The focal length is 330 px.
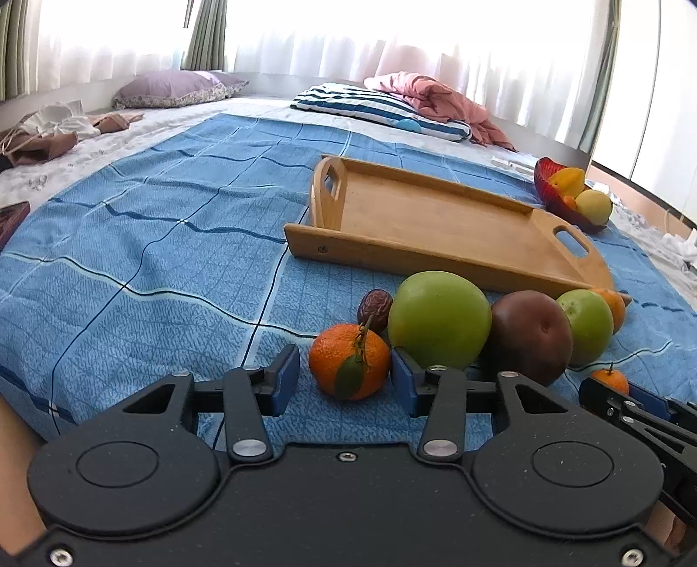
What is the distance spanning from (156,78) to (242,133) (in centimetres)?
91.3

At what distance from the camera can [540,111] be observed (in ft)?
4.83

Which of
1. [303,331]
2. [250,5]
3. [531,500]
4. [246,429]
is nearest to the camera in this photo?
[531,500]

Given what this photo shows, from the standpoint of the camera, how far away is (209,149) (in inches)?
18.32

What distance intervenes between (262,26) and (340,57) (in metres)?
0.48

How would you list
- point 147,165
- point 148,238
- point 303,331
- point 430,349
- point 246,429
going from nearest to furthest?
point 246,429, point 430,349, point 303,331, point 148,238, point 147,165

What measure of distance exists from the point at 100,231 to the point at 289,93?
164.2cm

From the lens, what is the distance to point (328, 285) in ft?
0.74

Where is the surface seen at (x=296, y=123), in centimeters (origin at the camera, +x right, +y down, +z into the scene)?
(-11.3, -33.9, 67.0)

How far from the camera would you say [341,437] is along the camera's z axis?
0.442ft

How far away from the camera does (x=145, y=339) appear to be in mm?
157

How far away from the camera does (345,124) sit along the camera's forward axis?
949 millimetres

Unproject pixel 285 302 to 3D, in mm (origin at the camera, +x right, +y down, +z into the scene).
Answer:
(-38, 18, 202)

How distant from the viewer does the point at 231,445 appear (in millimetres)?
60

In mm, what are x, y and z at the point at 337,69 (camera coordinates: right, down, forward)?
(-50, -1091, 1485)

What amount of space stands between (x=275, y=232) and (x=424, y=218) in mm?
170

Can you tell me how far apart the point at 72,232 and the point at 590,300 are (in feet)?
1.42

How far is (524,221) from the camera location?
1.445 feet

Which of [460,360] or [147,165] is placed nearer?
[460,360]

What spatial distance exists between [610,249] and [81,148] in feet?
3.49

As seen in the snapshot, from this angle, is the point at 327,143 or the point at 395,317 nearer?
the point at 395,317

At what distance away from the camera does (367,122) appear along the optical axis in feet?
3.56

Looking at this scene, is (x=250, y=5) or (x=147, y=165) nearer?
(x=147, y=165)
